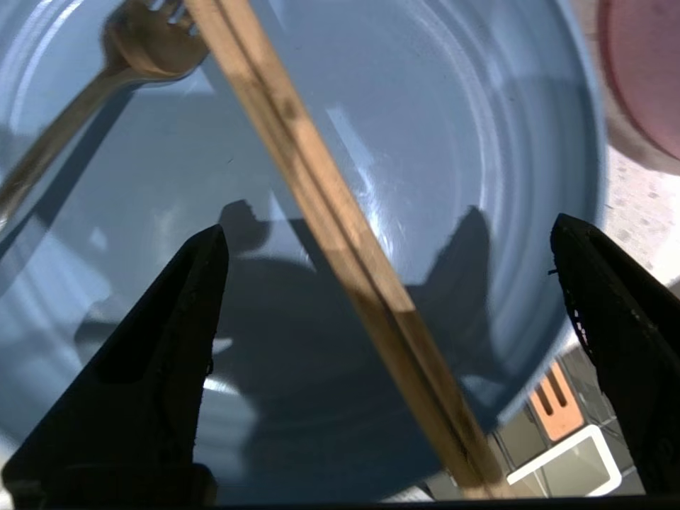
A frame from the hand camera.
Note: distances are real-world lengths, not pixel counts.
how far between the spot at pixel (300, 261) and the spot at pixel (442, 46)
Tell me briefly.
=> The distance is about 3.6 in.
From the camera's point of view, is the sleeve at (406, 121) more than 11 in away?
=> This photo doesn't show any sleeve.
the depth at the spot at pixel (396, 154)? Tell me briefly.
=> 6.5 in, roughly.
